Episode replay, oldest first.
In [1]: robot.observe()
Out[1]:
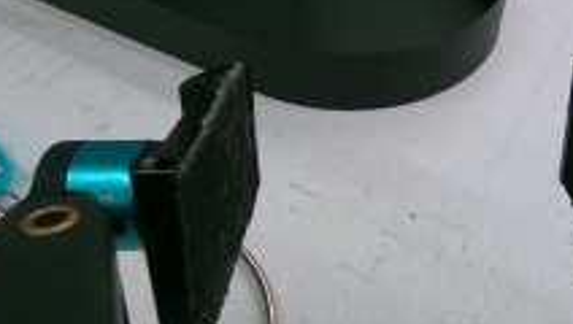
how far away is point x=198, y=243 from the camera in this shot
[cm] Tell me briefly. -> Looks like 8.4cm.
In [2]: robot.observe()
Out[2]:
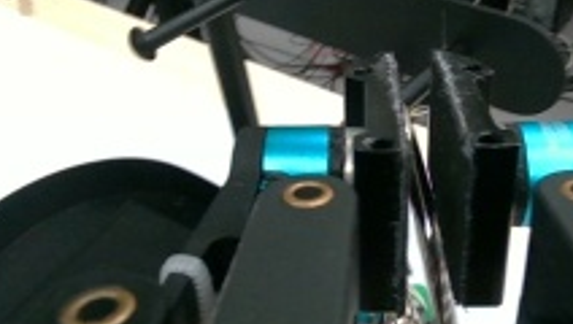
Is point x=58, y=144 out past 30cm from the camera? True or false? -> true
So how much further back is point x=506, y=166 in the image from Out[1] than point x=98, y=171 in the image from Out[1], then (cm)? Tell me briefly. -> Approximately 12.7cm.
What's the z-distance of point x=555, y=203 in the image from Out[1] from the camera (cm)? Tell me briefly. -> Somewhere near 20.2cm.
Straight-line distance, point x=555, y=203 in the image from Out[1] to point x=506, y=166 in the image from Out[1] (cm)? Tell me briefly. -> It's about 2.3cm.
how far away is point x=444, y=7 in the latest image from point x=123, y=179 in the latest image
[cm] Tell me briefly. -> Best guess: 27.3cm.
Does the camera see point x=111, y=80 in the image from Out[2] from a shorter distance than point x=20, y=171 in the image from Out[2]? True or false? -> false
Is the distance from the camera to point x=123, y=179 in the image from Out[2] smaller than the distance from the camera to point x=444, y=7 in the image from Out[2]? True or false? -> false
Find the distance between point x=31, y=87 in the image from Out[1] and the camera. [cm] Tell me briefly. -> Around 26.8cm.
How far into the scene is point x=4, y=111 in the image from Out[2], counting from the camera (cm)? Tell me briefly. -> Approximately 47.6cm.
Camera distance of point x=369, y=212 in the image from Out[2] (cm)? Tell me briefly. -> About 8.6cm.
